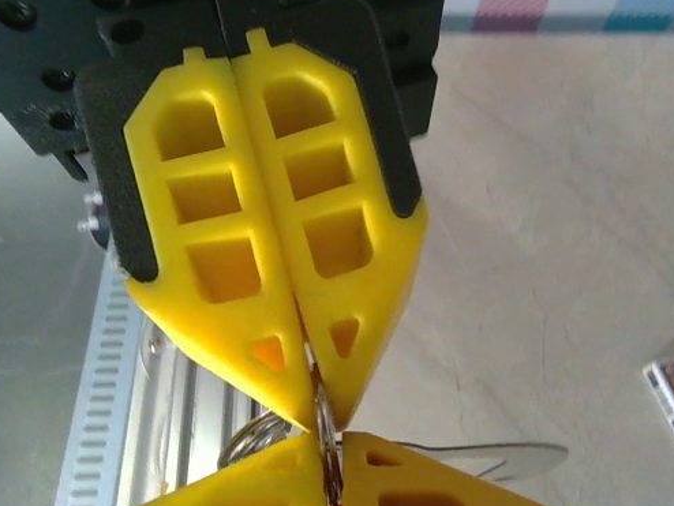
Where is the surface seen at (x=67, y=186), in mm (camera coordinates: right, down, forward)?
(-252, -63, 495)

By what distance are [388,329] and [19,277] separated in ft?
1.469

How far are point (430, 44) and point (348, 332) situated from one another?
8.0 centimetres

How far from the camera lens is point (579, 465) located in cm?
38.2

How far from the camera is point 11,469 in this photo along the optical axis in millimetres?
362

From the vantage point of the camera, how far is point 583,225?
497mm

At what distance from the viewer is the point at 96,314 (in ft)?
1.405

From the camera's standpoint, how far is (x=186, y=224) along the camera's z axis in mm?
85

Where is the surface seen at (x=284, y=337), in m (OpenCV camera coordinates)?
(-0.008, 0.013, 0.084)

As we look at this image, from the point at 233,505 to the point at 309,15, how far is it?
0.078 meters

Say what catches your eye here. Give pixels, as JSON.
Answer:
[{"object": "keyring", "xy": [253, 435]}]

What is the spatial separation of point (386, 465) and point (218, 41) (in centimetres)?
7.6

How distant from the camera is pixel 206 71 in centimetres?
8.9

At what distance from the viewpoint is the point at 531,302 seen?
17.78 inches

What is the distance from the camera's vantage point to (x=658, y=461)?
386 mm

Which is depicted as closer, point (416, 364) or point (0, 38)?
point (0, 38)

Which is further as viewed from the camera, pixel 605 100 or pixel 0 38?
pixel 605 100

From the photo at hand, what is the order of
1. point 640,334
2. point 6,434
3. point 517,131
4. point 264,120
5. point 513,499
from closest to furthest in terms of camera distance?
point 513,499, point 264,120, point 6,434, point 640,334, point 517,131
